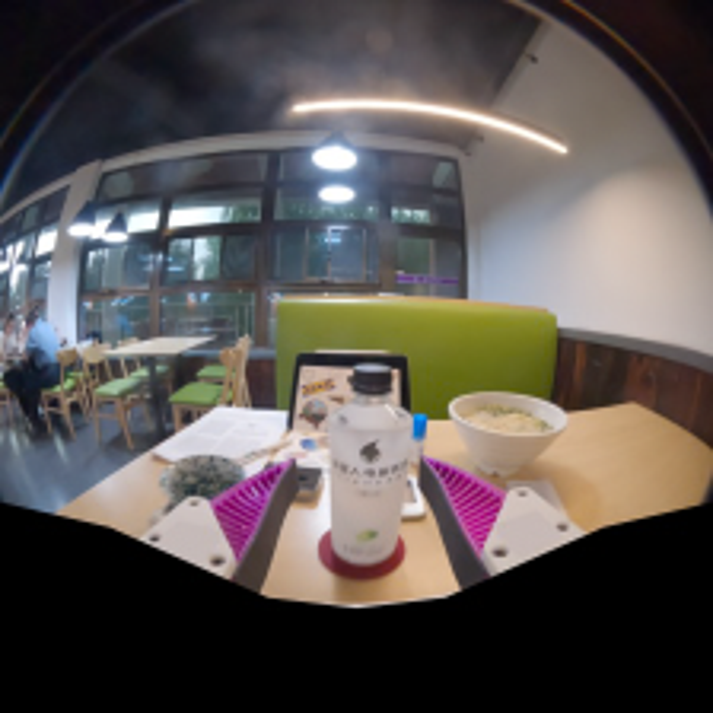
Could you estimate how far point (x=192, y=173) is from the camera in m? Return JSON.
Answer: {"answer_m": 2.2}
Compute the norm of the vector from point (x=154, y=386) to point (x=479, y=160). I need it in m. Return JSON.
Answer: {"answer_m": 3.5}
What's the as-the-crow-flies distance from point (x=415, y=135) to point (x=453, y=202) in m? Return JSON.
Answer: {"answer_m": 0.9}
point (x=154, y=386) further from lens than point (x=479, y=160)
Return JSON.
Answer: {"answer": false}
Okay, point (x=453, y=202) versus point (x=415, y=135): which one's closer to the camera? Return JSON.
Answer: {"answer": "point (x=415, y=135)"}
